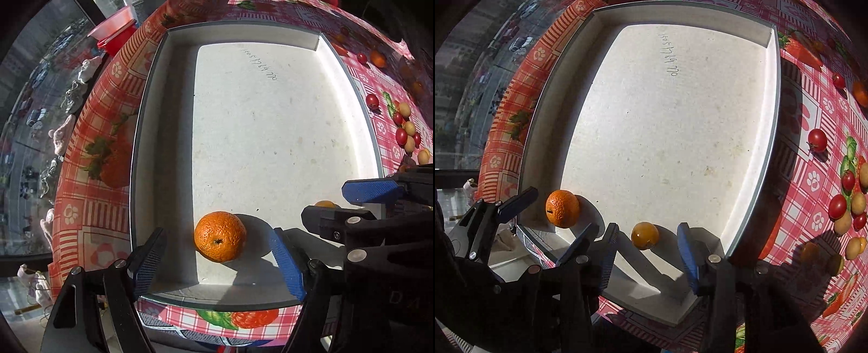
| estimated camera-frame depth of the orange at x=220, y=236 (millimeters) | 102 |
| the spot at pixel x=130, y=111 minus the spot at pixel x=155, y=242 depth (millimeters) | 55 |
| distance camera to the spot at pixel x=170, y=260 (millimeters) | 132 |
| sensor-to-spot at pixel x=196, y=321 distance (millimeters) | 120 |
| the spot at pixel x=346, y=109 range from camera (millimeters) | 134 |
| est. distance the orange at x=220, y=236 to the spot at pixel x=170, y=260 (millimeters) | 61 |
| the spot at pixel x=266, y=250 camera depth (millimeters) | 126 |
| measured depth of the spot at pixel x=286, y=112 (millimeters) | 140 |
